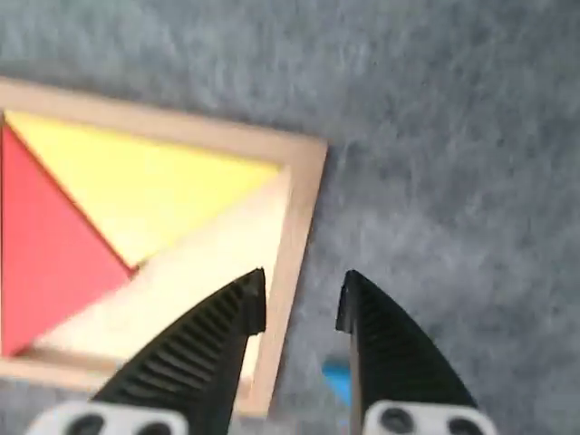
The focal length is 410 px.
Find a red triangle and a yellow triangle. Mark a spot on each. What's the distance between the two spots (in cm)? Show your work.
Red triangle: pixel (59, 265), depth ~ 15.4 cm
Yellow triangle: pixel (146, 190), depth ~ 14.7 cm
Gap across the image ~ 4.5 cm
Depth gap = 15.4 - 14.7 = 0.7 cm
Straight-line distance = sqrt(gap across the image**2 + depth gap**2) = sqrt(4.5**2 + 0.7**2) = 4.6 cm
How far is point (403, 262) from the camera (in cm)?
16.4
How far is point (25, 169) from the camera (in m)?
0.145
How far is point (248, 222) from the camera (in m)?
0.157
